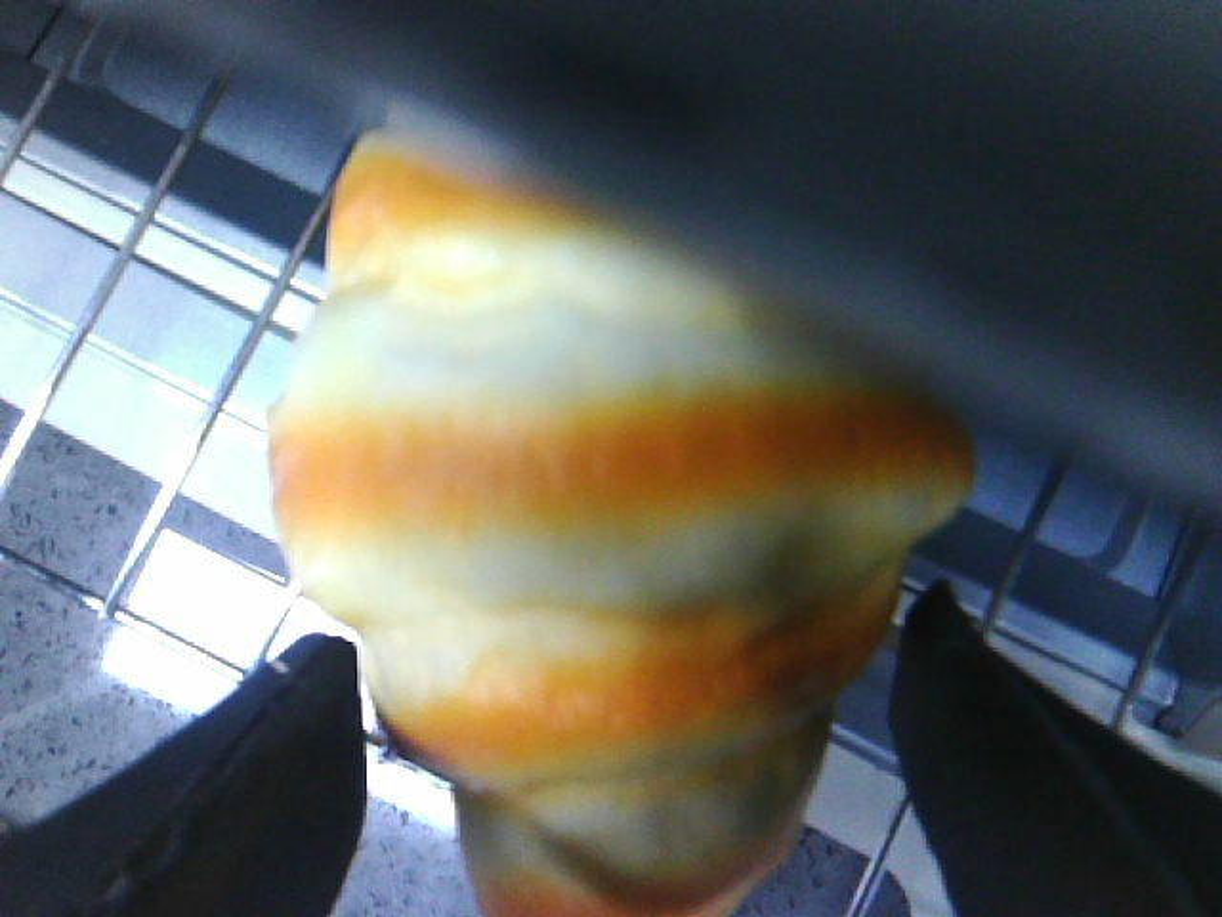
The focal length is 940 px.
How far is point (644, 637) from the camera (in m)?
0.088
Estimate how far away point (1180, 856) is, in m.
0.066
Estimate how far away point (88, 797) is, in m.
0.078
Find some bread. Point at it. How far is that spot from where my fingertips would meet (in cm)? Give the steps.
Where the fingertips would meet: pixel (629, 694), depth ≈ 11.7 cm
Bread: pixel (608, 514), depth ≈ 8.5 cm
Ahead = object depth - fingertip depth = 8.5 - 11.7 = -3.2 cm
Right of the fingertips ≈ -0.3 cm
Down from the fingertips ≈ -2.5 cm
Distance = √(ahead² + right² + down²) = √((-3.2)² + (-0.3)² + (-2.5)²) = 4.1 cm
